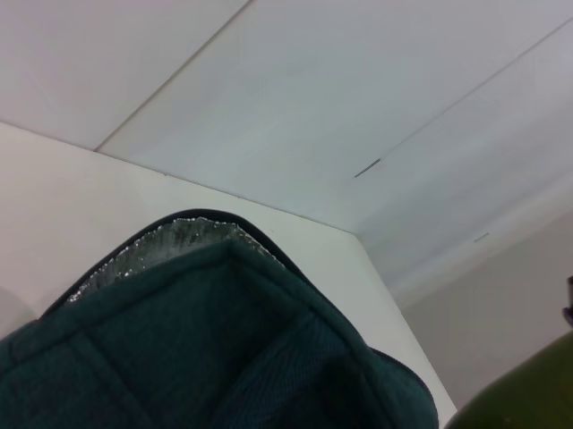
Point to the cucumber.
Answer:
(524, 394)

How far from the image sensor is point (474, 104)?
0.737 meters

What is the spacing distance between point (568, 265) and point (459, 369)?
0.461m

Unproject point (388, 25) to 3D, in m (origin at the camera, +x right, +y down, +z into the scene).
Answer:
(0.101, -0.181, 0.517)

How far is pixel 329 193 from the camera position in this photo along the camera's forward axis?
0.805 meters

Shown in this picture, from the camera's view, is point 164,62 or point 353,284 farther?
point 353,284

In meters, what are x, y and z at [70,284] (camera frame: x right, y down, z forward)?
(-0.150, 0.049, 0.393)

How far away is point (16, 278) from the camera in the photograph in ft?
1.178

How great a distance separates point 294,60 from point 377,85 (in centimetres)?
13.2

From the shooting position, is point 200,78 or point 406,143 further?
point 406,143

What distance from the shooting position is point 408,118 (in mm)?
696

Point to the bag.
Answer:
[206, 349]

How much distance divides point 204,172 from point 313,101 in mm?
147

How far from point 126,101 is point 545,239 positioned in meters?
1.504

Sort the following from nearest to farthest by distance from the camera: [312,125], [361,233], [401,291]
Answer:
[312,125]
[361,233]
[401,291]

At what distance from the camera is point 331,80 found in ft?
1.833

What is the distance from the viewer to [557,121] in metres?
0.913

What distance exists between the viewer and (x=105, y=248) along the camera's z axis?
444 millimetres

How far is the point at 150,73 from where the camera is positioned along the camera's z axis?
0.449m
